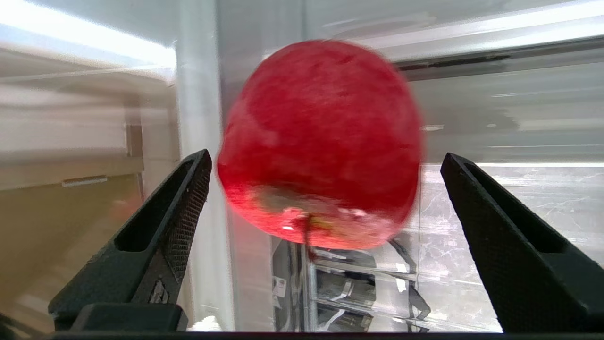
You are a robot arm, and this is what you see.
[request] How far does the point at (20, 73) lie from the point of view of this shot?
[reply] 291 mm.
